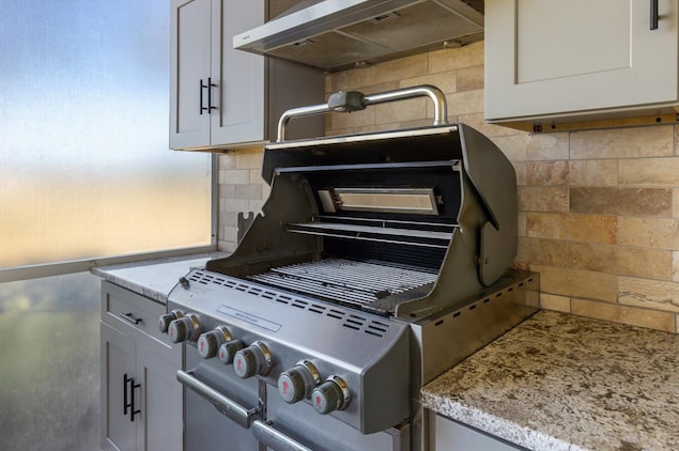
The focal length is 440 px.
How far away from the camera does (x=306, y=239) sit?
1719 millimetres

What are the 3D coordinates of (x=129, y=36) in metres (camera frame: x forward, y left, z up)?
(2.31, 1.11, 1.00)

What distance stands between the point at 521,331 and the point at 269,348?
717 mm

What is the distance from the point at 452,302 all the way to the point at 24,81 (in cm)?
214

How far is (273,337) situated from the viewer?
3.51 feet

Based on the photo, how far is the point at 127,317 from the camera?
191 centimetres

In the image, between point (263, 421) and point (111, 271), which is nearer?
point (263, 421)

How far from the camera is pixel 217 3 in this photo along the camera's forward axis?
82.3 inches

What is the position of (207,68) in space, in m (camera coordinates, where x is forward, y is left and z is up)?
(2.15, 0.65, 0.77)

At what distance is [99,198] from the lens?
2.24 meters

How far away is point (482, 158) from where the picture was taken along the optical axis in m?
1.13

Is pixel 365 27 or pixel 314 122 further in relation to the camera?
pixel 314 122

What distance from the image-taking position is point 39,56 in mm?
2031

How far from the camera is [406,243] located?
1290 millimetres

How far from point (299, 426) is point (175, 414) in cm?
82

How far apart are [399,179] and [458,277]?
1.53ft

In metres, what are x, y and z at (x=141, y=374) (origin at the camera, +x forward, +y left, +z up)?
(1.88, 0.86, -0.64)

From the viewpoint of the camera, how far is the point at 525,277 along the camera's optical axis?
141 cm

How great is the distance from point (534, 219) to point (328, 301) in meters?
0.83

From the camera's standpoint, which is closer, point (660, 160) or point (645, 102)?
point (645, 102)

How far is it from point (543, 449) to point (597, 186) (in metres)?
0.93

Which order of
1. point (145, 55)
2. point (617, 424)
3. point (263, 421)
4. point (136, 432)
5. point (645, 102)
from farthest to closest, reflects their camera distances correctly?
point (145, 55) > point (136, 432) > point (263, 421) > point (645, 102) > point (617, 424)

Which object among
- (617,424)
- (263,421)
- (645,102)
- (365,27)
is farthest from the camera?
(365,27)
